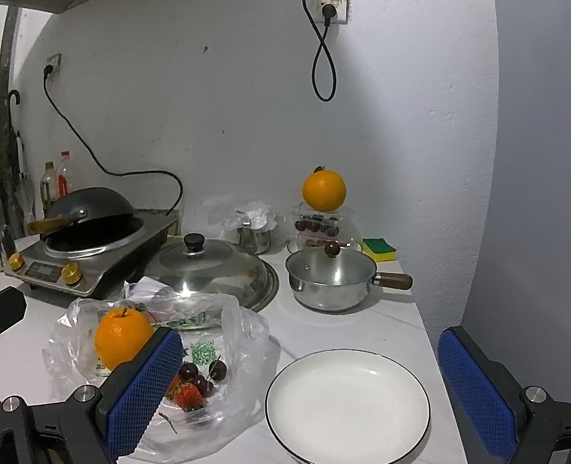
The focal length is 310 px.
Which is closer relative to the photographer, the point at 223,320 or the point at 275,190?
the point at 223,320

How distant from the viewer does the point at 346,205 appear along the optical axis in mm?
798

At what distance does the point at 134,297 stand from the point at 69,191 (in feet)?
2.28

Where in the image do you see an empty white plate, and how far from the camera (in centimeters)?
(347, 410), 31.7 centimeters

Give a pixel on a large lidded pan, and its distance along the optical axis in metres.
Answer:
[209,268], 0.568 metres

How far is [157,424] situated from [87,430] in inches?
12.47

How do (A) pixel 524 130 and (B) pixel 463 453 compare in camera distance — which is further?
(A) pixel 524 130

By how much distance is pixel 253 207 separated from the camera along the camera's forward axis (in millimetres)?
734

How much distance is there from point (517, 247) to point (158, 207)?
3.038 feet

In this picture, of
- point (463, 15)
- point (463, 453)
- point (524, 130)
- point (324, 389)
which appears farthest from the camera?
point (463, 15)

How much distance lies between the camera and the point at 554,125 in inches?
12.00

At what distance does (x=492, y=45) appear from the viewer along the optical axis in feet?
1.92

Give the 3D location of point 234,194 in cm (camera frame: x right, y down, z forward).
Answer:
(-14.0, -10.3, 84.4)

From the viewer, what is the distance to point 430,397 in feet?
1.08

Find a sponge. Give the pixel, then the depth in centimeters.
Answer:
[380, 249], 74.9 centimeters

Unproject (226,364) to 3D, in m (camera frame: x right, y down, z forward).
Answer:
(-0.082, 0.178, 0.385)

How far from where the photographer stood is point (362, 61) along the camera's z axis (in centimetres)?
67.7

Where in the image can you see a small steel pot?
(332, 281)

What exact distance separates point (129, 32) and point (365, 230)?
0.94 m

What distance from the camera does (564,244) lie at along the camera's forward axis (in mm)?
299

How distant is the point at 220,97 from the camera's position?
30.04 inches
